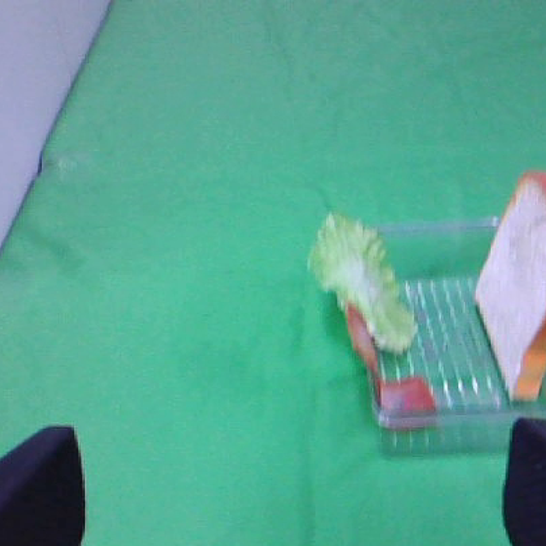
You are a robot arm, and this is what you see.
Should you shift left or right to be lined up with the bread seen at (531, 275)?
right
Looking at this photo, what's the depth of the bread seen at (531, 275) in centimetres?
45.0
